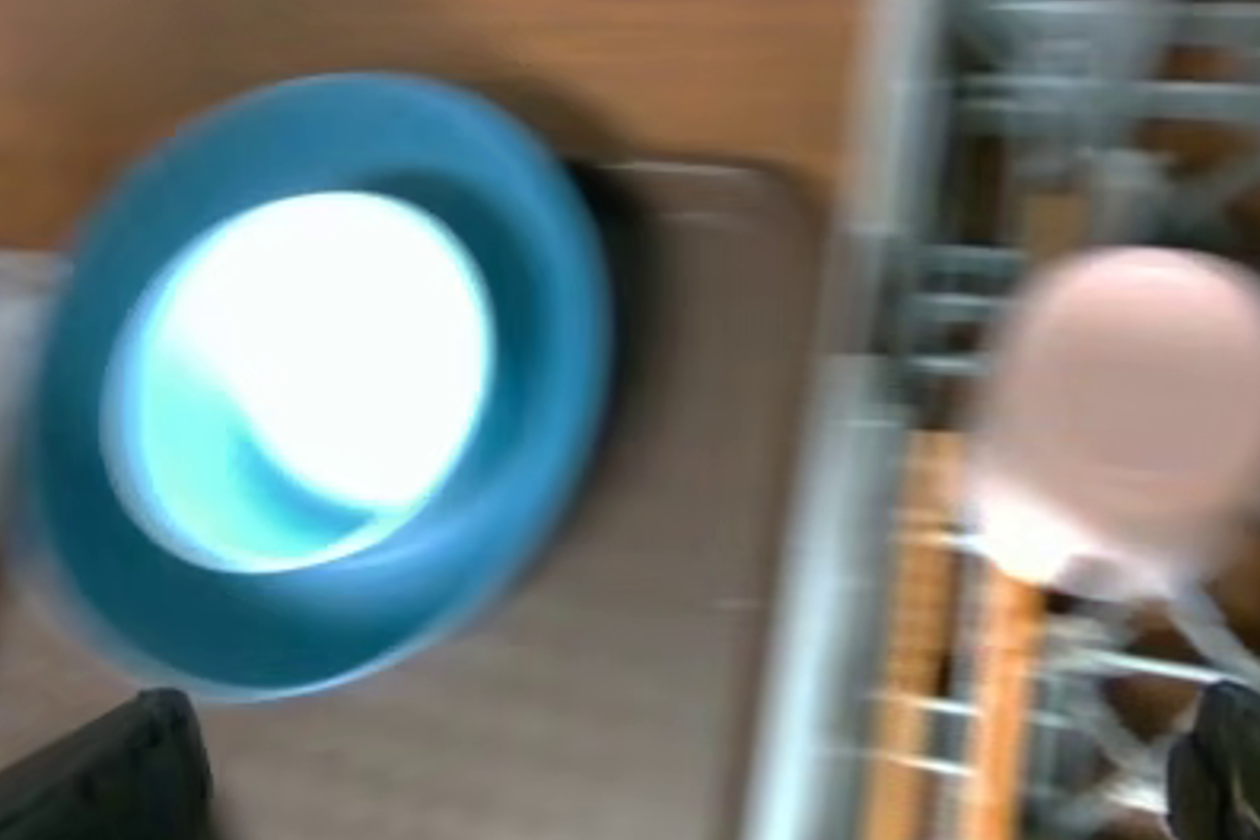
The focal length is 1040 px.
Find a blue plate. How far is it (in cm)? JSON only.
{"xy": [256, 637], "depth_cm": 32.6}
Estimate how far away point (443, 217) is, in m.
0.369
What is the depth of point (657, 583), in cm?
32.3
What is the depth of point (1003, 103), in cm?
32.8
